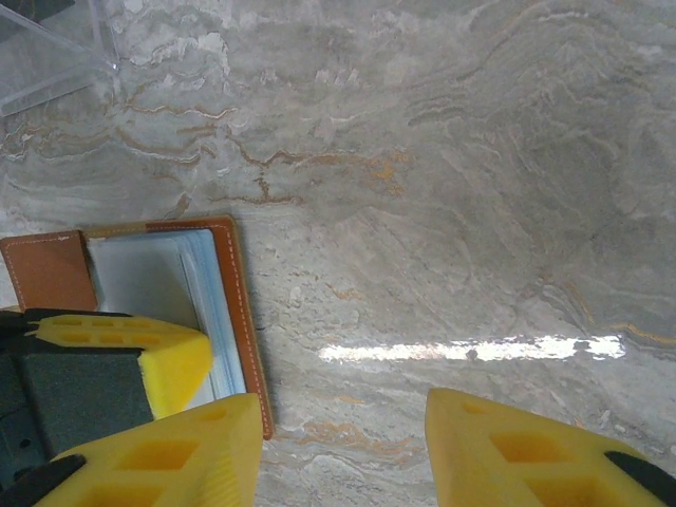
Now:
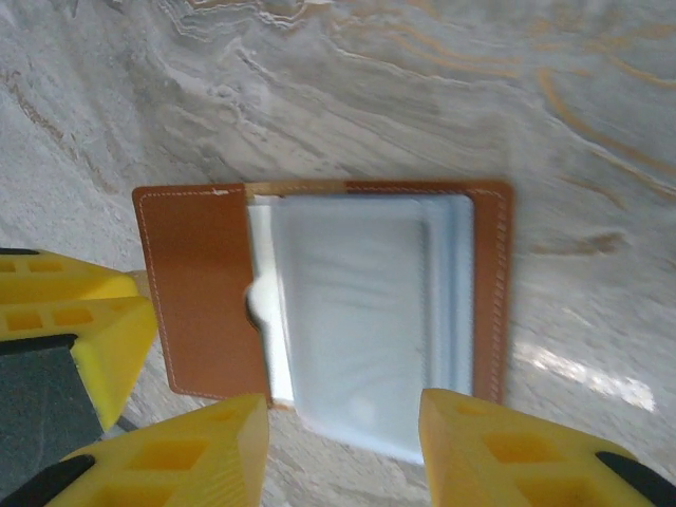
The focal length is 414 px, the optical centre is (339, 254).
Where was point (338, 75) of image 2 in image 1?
[52, 173]
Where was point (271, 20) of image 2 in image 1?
[15, 157]
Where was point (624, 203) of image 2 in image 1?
[178, 177]
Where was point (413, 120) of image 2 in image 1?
[89, 181]
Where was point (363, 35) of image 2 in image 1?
[51, 146]
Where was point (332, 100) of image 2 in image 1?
[55, 189]
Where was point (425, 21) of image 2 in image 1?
[69, 126]
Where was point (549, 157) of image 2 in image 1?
[142, 170]
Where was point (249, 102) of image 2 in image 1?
[25, 210]
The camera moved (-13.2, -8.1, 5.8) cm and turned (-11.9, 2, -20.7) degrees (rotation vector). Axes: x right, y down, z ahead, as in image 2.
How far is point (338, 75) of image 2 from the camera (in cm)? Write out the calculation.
Same point in image 1: (52, 173)
Lens distortion: small
Without the rotation = (52, 173) rotated by (11.9, -2, 20.7) degrees = (71, -38)
Shift in x = 71 - 338 = -267 px
Pixels from centre = 71 - 339 = -268 px
Depth = (focal length · move right - pixels from centre · move ahead) / shift = (414 · (-13.2) - (-268) · 5.8) / (-267) = (-5464.8 - (-1554.4)) / (-267) = -3910.4 / (-267) = 14.6 cm
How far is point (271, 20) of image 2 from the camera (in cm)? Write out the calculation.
Same point in image 1: (15, 157)
Lens distortion: small
Without the rotation = (15, 157) rotated by (11.9, -2, 20.7) degrees = (34, -74)
Shift in x = 34 - 271 = -237 px
Pixels from centre = 34 - 339 = -305 px
Depth = (focal length · move right - pixels from centre · move ahead) / shift = (414 · (-13.2) - (-305) · 5.8) / (-237) = (-5464.8 - (-1769)) / (-237) = -3695.8 / (-237) = 15.6 cm
